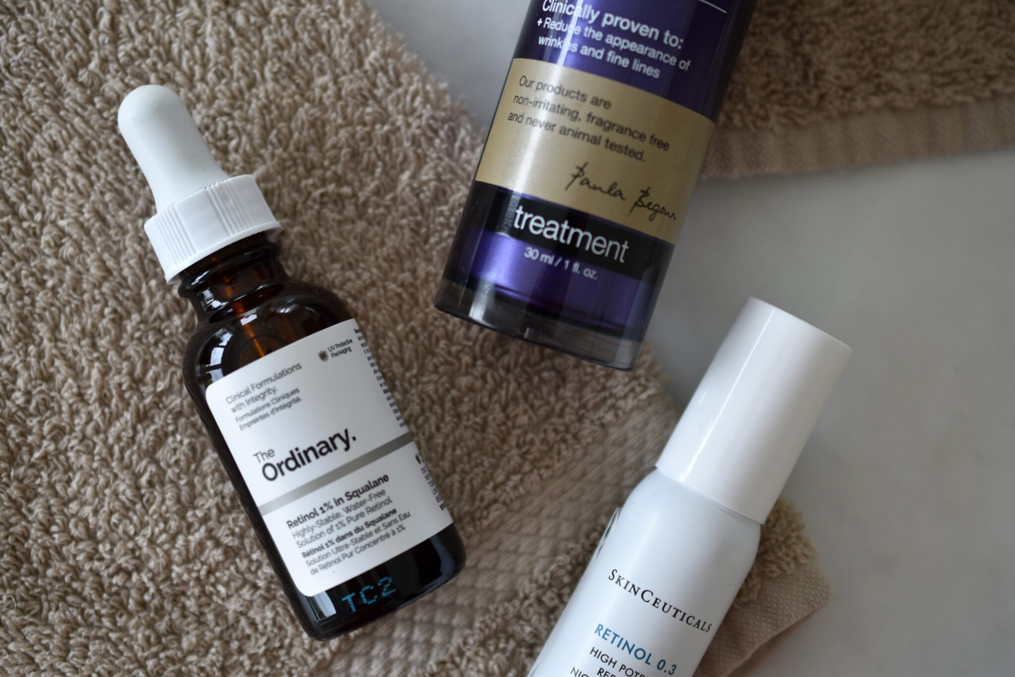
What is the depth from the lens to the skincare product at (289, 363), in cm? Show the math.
Edges: (143, 85), (393, 610)
Actual size parallel to the image plane ≈ 10.5 cm
Size in pixels = √((393 − 143)² + (610 − 85)²) = 581 px
Focal length ≈ 1690 px
Depth = focal length × actual size / size in pixels = 1690 × 10.5 / 581 = 30.5 cm
